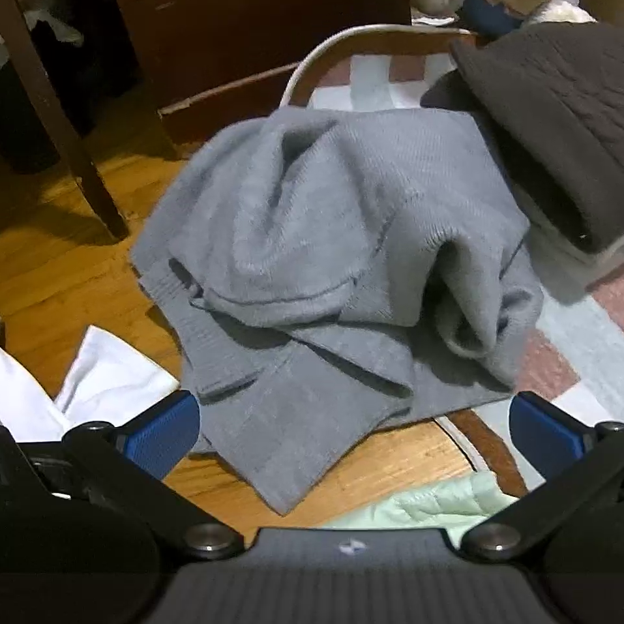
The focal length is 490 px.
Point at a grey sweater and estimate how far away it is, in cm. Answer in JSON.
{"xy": [337, 269], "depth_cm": 31.9}
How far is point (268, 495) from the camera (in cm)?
28.8
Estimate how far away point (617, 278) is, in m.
0.374
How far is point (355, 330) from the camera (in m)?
0.321
